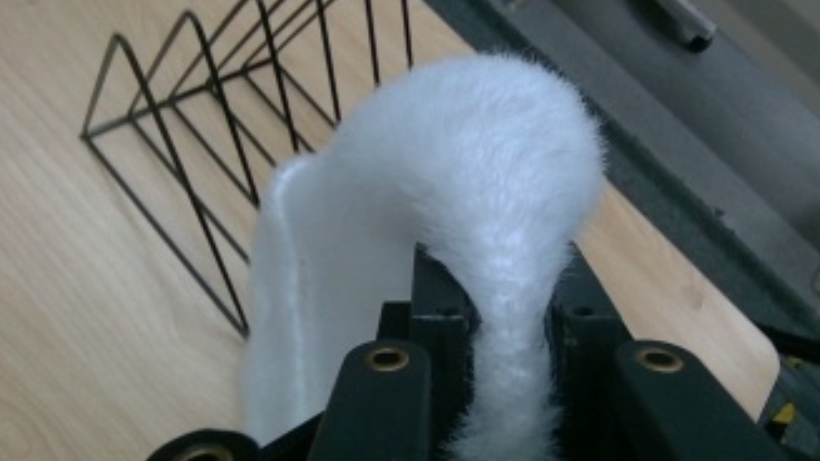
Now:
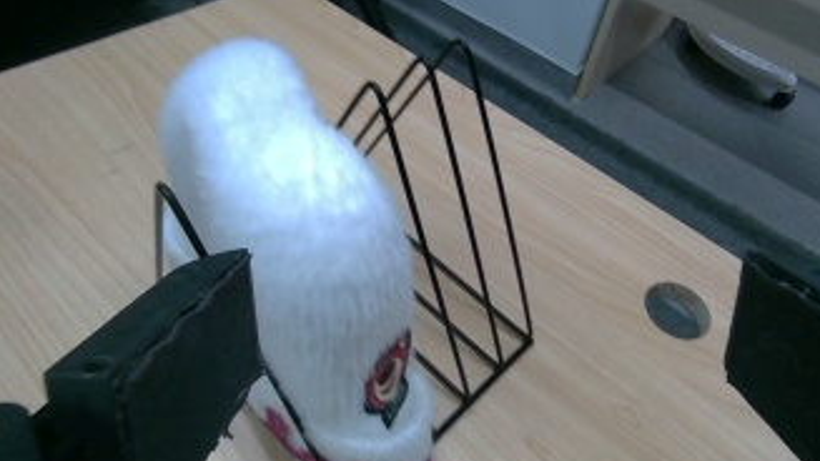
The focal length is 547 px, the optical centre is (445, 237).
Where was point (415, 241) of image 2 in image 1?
[332, 122]
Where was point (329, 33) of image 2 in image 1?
out of view
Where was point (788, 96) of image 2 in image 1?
[705, 42]
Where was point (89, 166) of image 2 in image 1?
out of view
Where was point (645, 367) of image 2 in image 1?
hidden
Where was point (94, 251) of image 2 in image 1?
[12, 82]
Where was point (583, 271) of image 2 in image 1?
hidden
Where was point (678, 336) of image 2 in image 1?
hidden
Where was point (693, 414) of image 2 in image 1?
hidden
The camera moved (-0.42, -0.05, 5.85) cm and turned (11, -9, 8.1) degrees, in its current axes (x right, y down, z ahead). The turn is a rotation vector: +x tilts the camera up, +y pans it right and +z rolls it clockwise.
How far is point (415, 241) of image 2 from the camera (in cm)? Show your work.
Match in image 1: (332, 122)
Lens distortion: small
With the camera's turn undone = (332, 122) rotated by (-11, 9, -8.1) degrees = (414, 240)
Parallax in x = 414 − 415 = -1 px, too small to triangulate
Depth by eye ≈ 40.3 cm
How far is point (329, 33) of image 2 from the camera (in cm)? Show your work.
Match in image 1: out of view, so can't triangulate
Depth by eye ≈ 56.1 cm
